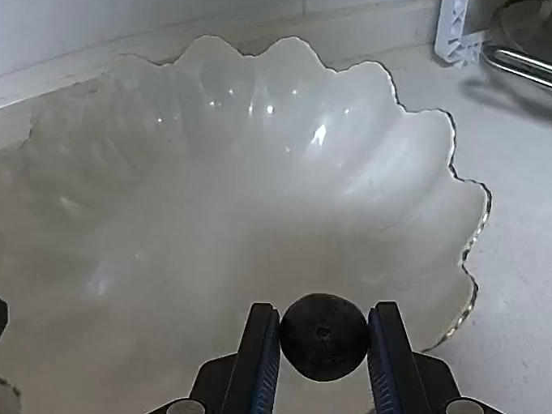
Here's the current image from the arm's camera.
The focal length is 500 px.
| depth of the wide white scalloped bowl near (164, 198) (inches) | 12.4 |
| the small dark round fruit near (322, 329) to the wide white scalloped bowl near (164, 198) dist (inches) | 8.9 |
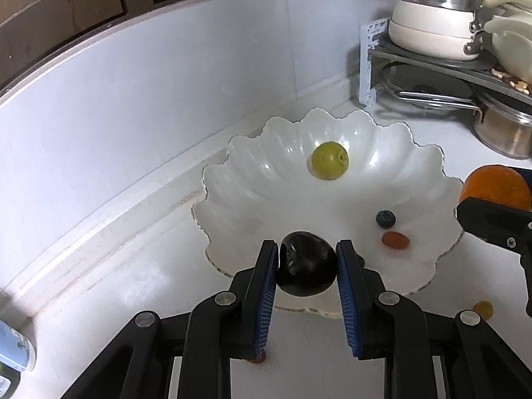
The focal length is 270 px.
| depth of the white scalloped bowl near (264, 194) (inches) | 13.3 |
| the green fruit near (330, 158) to the white scalloped bowl near (264, 194) dist (inches) | 3.7 |
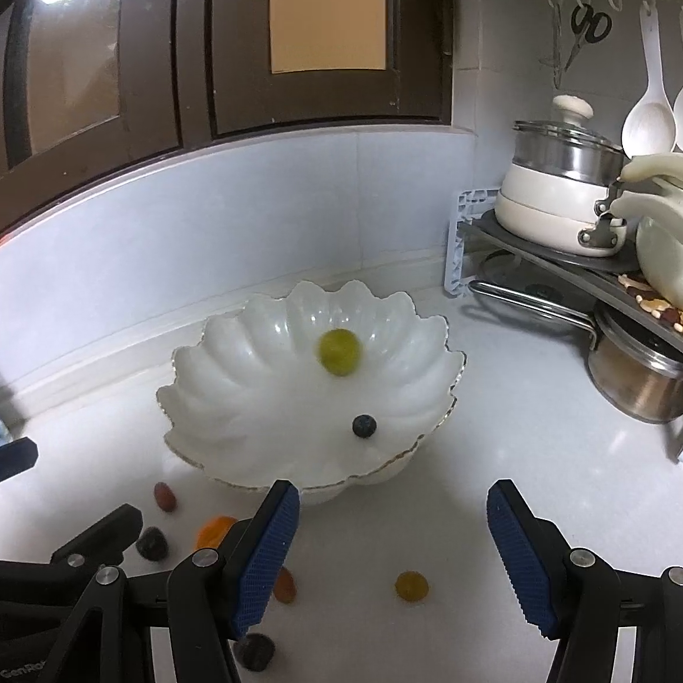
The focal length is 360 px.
| depth of the small yellow fruit near (340, 347) (inches) | 14.9 |
| the small dark round fruit near (255, 650) to the wide white scalloped bowl near (255, 411) dist (inches) | 9.2 |
